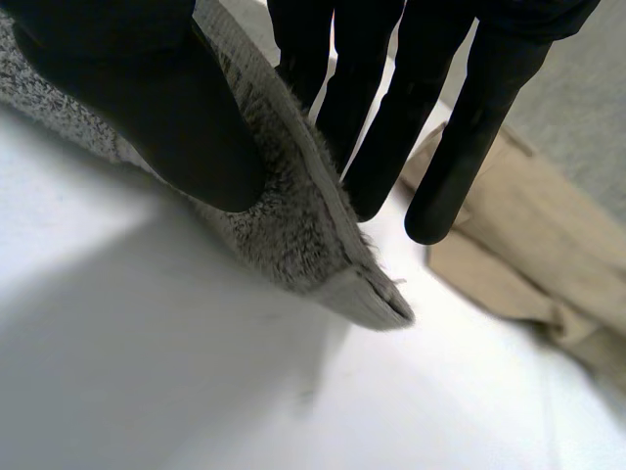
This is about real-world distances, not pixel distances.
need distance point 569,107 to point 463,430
0.569 metres
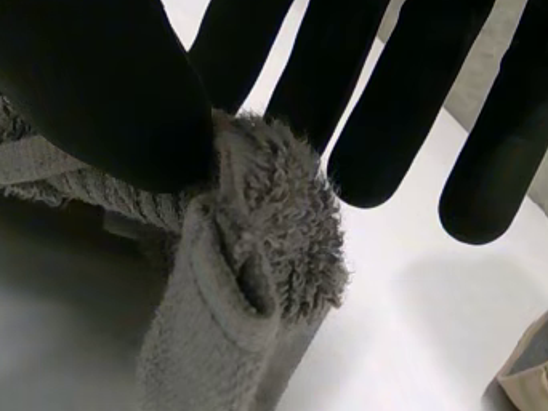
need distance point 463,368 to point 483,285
0.104 metres
